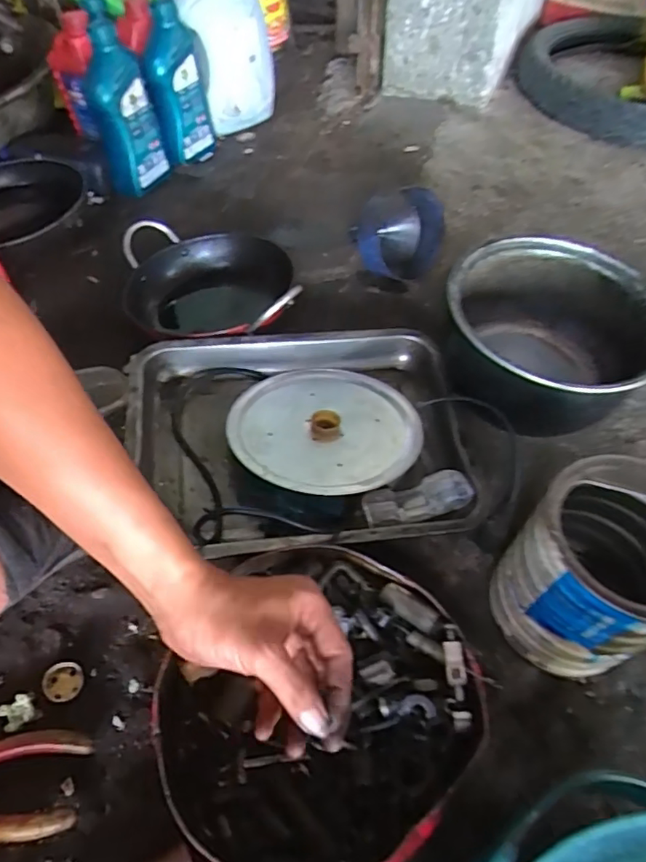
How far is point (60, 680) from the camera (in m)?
0.463
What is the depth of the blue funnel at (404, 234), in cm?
75.3
